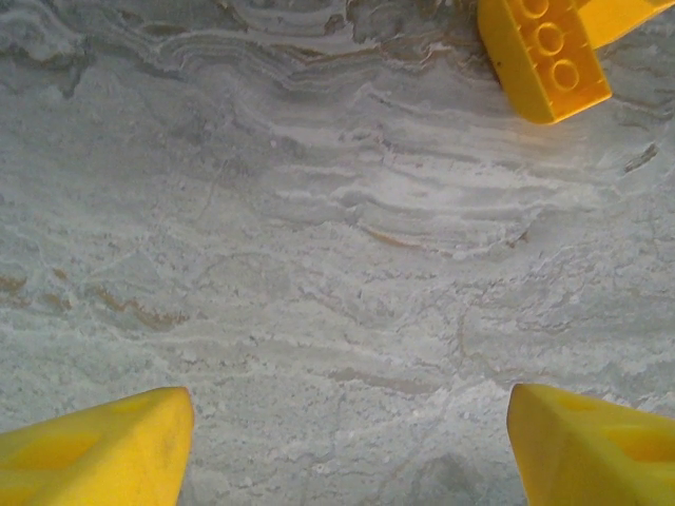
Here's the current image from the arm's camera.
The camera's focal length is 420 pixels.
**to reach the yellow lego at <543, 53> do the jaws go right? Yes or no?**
Yes

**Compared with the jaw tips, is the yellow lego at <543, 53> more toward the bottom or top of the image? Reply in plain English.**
The yellow lego at <543, 53> is nearer the top of the image than the jaw tips.

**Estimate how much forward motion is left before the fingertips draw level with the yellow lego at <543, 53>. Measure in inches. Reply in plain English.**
In the pointing direction, the distance still to close between the jaws and the yellow lego at <543, 53> is 4.6in.

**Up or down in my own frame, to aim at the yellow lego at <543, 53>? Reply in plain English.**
To point straight at the yellow lego at <543, 53>, the robot's hand shifts in its camera picture up.

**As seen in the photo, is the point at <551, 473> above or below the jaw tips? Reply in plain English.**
The point at <551, 473> appears below the jaw tips in the photo.

